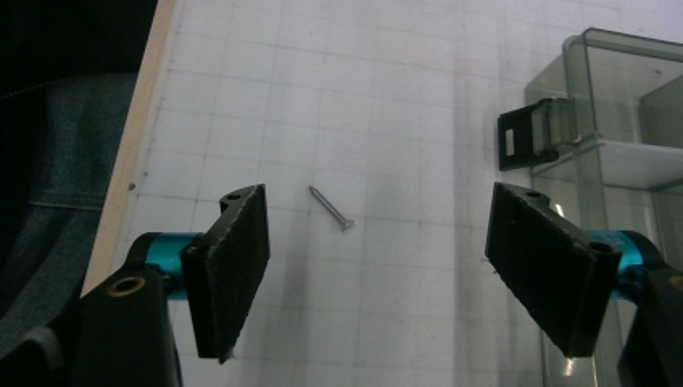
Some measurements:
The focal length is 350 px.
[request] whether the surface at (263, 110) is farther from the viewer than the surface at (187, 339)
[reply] yes
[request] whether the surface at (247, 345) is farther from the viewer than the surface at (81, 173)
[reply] no
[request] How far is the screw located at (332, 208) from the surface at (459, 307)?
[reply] 6.8 cm
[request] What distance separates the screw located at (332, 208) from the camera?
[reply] 15.0 cm
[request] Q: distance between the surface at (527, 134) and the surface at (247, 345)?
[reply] 14.5 cm
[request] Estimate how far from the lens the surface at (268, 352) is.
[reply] 13.4 cm
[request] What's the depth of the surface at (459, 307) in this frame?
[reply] 14.7 cm
